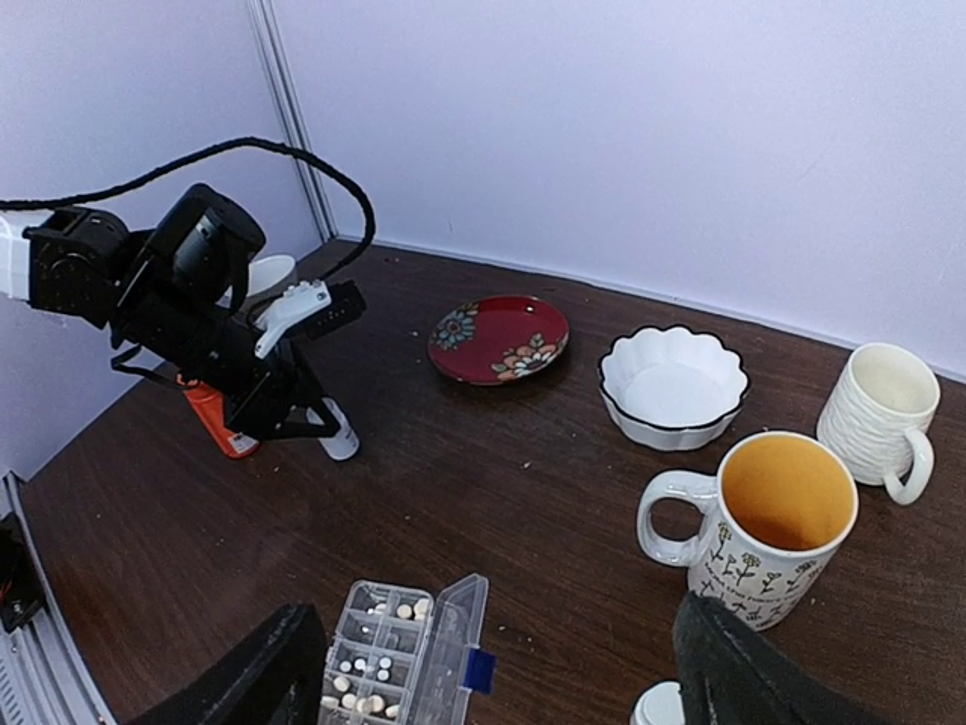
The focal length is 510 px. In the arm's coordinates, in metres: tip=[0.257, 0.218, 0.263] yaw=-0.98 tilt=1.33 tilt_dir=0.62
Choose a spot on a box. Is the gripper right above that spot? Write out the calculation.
Box: pixel (396, 653)
Where the gripper would land: below the image
Gap right in the image ≈ -0.107 m
Gap up in the image ≈ 0.085 m
Image right, in the arm's axes = (cos(yaw), sin(yaw)) = (cos(-0.98), sin(-0.98)) = (0.557, -0.830)
Image up, in the arm's axes = (-sin(yaw), cos(yaw)) = (0.830, 0.557)
Move = gap right × image right + gap up × image up = -0.107 × (0.557, -0.830) + 0.085 × (0.830, 0.557) = (0.011, 0.136) m
Target = tip + move = (0.257, 0.218) + (0.011, 0.136) = (0.268, 0.354) m
Distance to move = √(0.011² + 0.136²) = 0.136 m
Lined up (within 0.02 m)? 0.136 ≥ 0.02, so no
